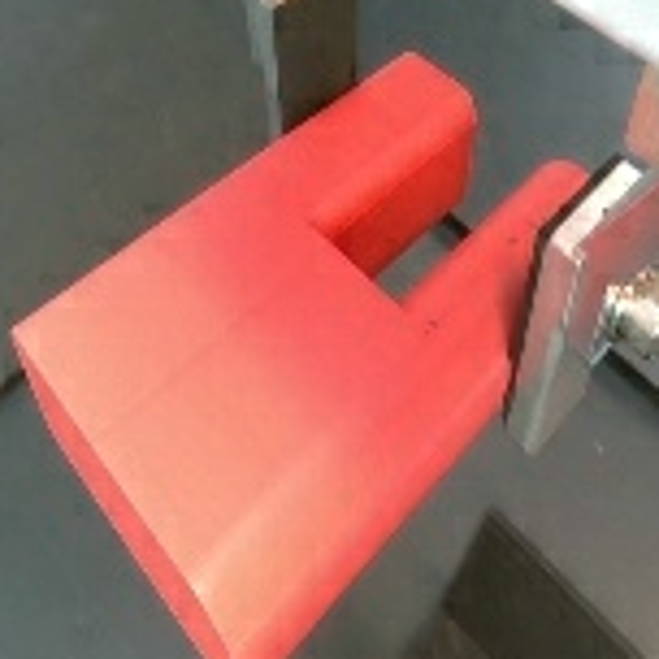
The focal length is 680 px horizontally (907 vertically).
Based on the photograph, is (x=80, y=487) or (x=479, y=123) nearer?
(x=80, y=487)

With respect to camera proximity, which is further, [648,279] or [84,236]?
[84,236]

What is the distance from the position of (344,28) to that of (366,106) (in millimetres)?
14

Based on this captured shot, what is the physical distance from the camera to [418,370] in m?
0.12

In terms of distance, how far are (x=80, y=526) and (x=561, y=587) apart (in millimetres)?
210

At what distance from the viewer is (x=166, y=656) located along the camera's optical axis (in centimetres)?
27.9

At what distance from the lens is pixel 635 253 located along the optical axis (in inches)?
4.45

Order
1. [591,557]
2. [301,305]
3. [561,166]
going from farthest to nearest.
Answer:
[591,557] → [561,166] → [301,305]

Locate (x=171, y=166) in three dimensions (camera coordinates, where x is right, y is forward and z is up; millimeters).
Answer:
(-85, 381, 65)

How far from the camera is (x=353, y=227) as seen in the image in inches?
6.03

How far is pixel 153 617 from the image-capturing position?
0.29 metres

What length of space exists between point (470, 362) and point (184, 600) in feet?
0.20

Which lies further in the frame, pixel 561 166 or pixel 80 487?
pixel 80 487

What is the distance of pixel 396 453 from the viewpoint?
118mm

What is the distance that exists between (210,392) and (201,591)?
0.03 meters

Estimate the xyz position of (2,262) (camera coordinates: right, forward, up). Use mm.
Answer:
(-155, 336, 23)

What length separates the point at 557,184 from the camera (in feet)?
0.50

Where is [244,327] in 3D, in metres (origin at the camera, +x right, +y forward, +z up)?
(-0.015, 0.126, 0.000)

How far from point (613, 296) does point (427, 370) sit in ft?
0.11

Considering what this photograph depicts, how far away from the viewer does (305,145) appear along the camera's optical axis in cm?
15.8

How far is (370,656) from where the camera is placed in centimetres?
28.0

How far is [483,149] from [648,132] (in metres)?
0.29

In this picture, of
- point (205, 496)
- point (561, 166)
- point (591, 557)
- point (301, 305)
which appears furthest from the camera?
point (591, 557)
